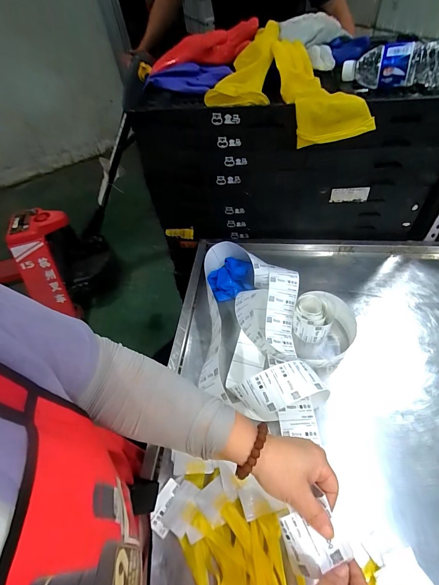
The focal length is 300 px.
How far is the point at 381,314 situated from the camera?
62.7 cm

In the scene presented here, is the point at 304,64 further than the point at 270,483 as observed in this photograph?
Yes

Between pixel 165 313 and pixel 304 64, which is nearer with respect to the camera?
pixel 304 64

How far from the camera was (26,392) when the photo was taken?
21.2 cm

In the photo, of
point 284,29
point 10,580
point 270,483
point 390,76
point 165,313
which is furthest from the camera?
point 165,313

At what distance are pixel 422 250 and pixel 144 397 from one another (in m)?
0.71

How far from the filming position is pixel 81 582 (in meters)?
0.19

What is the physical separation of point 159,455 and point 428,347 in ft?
1.72

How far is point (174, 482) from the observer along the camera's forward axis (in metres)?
0.46

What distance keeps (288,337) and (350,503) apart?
0.28 m

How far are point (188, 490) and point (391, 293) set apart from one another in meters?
0.54

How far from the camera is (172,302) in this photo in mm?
1755

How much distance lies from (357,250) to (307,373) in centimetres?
38.4

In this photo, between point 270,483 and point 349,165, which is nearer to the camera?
point 270,483

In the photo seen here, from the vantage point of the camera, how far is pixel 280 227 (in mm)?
739

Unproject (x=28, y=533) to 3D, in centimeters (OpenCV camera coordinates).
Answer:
(-10.9, 13.8, 17.5)

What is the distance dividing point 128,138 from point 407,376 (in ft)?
4.12

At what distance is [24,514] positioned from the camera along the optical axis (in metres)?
0.18

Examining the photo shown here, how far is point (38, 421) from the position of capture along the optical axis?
0.21 m

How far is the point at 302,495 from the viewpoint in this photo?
1.055 feet

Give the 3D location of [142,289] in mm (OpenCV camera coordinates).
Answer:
(-452, -18, 1791)

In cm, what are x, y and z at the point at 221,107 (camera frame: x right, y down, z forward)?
(0.3, -32.5, 53.6)

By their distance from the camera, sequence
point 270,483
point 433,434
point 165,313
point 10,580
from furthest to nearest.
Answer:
point 165,313 > point 433,434 > point 270,483 > point 10,580
